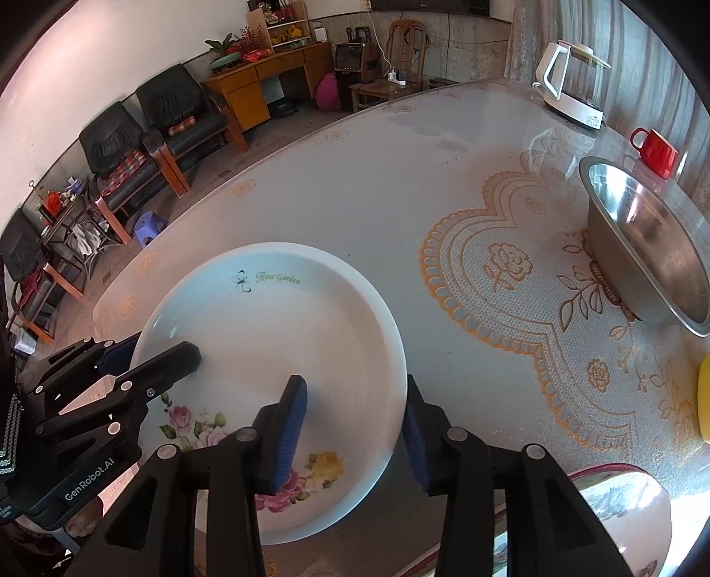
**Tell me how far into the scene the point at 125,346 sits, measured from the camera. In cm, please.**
approx. 12.5 centimeters

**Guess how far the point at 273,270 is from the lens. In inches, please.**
approx. 5.7 inches

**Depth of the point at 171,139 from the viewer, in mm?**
approx. 1545 millimeters

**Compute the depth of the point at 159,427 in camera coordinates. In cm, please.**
approx. 11.6 centimeters

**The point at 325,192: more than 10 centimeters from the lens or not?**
yep

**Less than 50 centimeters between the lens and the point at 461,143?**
yep

